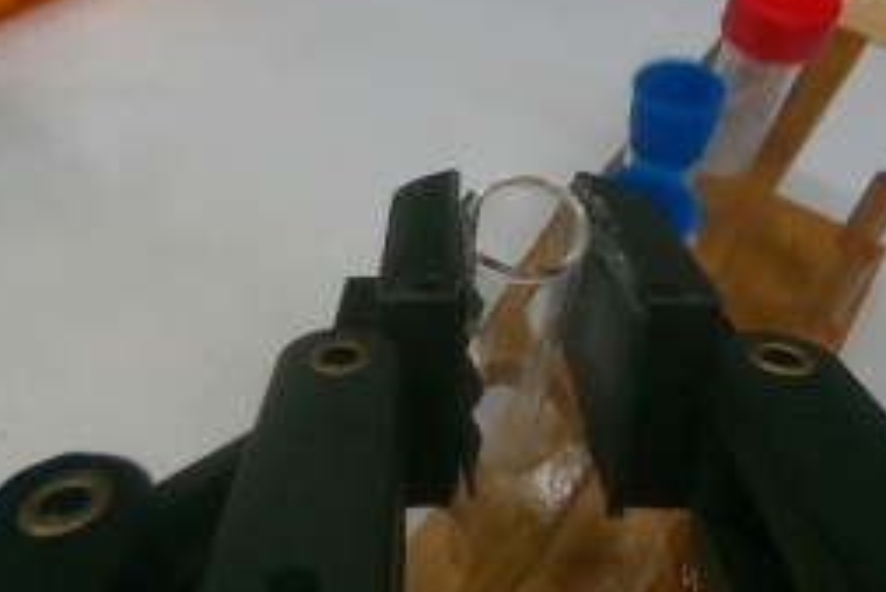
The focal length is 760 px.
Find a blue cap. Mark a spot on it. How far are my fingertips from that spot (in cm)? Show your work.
Where the fingertips would meet: pixel (500, 243), depth ~ 11.2 cm
Blue cap: pixel (674, 85), depth ~ 14.0 cm
Ahead = object depth - fingertip depth = 14.0 - 11.2 = 2.8 cm
Right of the fingertips ~ 3.4 cm
Down from the fingertips ~ -2.7 cm
Straight-line distance = sqrt(ahead**2 + right**2 + down**2) = sqrt(2.8**2 + 3.4**2 + (-2.7)**2) = 5.2 cm
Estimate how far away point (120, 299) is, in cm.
25.8
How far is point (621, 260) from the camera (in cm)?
8.1
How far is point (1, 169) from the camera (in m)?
0.303
